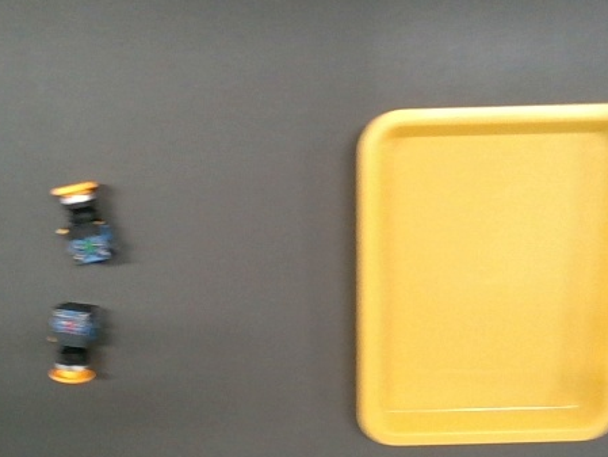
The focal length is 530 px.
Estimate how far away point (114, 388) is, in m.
0.569
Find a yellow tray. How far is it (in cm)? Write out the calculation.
Position in the image: (504, 214)
Edge pixels: (506, 107), (506, 441)
Apparent size = 441 - 107 = 334 px
Actual size ~ 33.3 cm
Depth = focal length * actual size / apparent size = 530 * 33.3 / 334 = 52.8 cm
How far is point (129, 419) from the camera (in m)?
0.578
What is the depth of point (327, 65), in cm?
48.5
